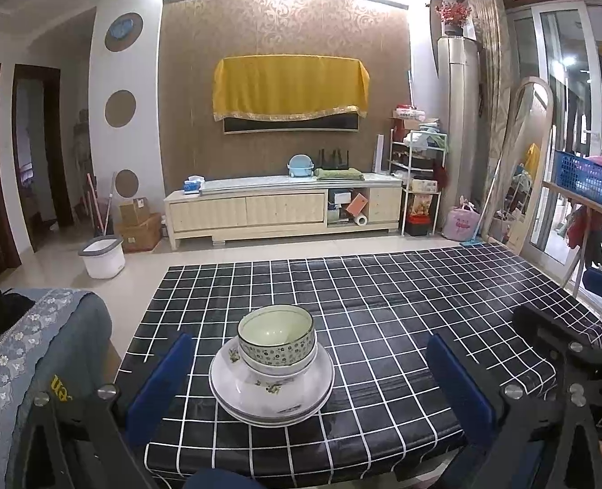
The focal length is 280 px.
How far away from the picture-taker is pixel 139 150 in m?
1.70

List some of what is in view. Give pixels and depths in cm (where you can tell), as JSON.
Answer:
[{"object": "white bucket", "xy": [103, 256], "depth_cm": 127.7}, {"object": "black checked table", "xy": [394, 323], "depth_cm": 45.9}, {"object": "TV cabinet", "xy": [282, 206], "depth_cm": 173.5}, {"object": "cushioned chair", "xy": [13, 376]}]

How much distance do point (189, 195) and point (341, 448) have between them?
171.7cm

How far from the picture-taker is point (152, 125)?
1.66 meters

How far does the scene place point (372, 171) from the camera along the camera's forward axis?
6.909ft

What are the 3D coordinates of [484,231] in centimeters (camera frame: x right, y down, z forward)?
(149.5, -11.1, 186.5)

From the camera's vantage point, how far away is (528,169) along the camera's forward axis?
1552mm

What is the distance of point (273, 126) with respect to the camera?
181.5 centimetres

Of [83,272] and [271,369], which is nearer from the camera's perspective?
[271,369]

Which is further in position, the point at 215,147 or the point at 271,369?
the point at 215,147

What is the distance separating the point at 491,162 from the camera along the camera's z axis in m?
1.72

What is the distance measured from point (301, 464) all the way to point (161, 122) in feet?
6.91

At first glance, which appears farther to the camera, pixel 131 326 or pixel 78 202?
pixel 78 202

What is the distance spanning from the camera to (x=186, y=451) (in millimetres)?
234

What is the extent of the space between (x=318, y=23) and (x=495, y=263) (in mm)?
1979

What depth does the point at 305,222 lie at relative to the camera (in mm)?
1813

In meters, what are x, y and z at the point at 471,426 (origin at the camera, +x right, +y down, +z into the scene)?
(0.056, 0.060, 0.061)

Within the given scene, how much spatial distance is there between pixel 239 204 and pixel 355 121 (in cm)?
107.2
